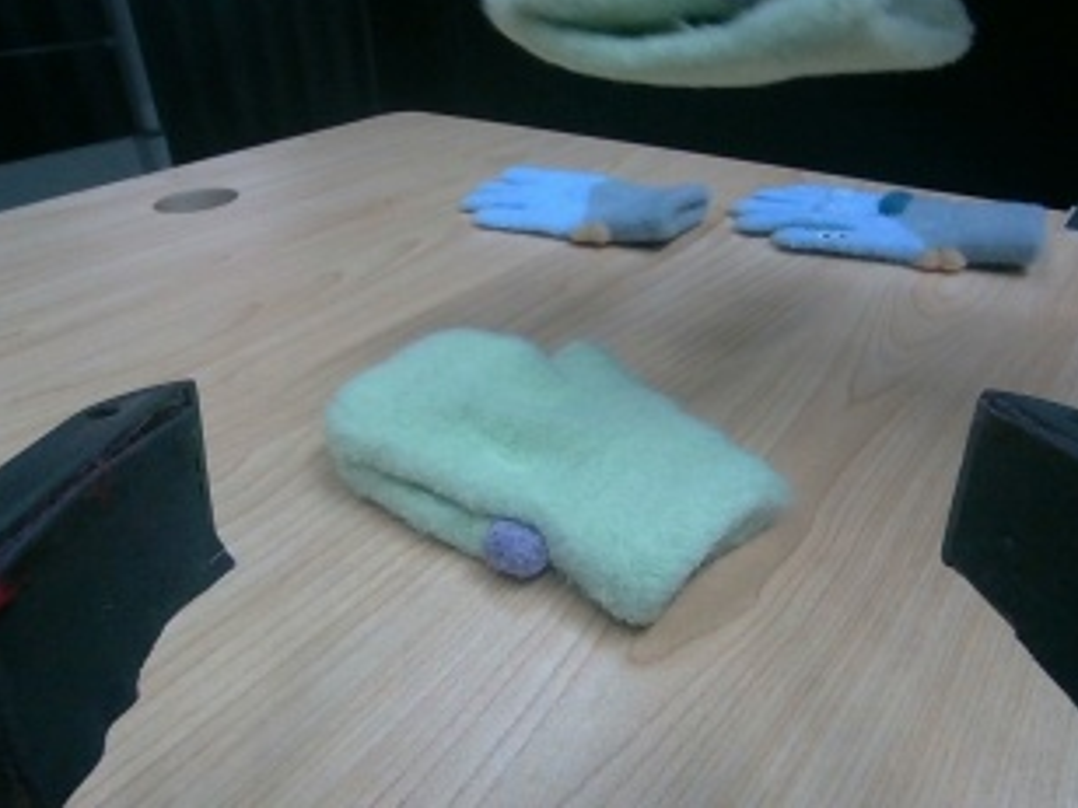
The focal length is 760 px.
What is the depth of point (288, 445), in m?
0.23
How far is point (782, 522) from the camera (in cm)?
19.4
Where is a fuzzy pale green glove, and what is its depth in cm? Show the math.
Pixel: (516, 445)
Endpoints: (372, 371), (726, 548)
Span in the image = sqrt((726 - 372)^2 + (548 - 371)^2) = 396 px
Physical span ≈ 10.7 cm
Depth = focal length * physical span / span in the image = 760 * 10.7 / 396 = 20.5 cm
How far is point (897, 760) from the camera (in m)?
0.14
